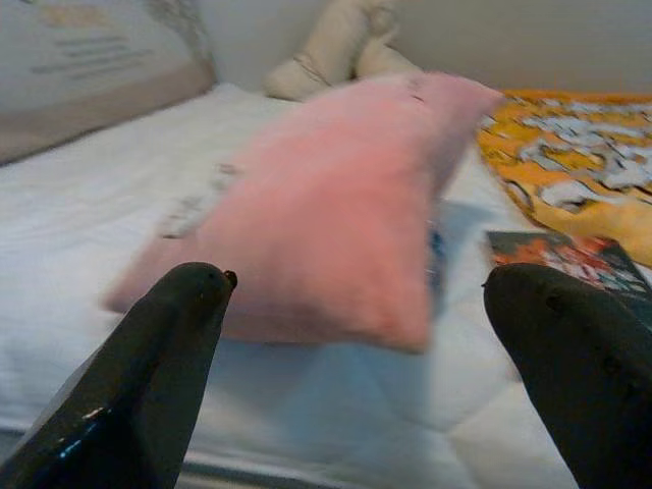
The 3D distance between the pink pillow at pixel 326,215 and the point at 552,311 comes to 17.3 centimeters.
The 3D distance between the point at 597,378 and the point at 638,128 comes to 109.8 centimeters.
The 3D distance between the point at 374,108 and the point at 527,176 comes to 39.4 centimeters.
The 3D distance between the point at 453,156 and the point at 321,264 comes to 20.7 centimeters.
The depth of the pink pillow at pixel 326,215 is 24.3 centimeters.
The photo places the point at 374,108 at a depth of 33.8 centimeters.
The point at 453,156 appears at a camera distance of 37.2 centimeters.
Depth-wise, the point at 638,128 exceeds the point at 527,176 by 28.1 centimeters.
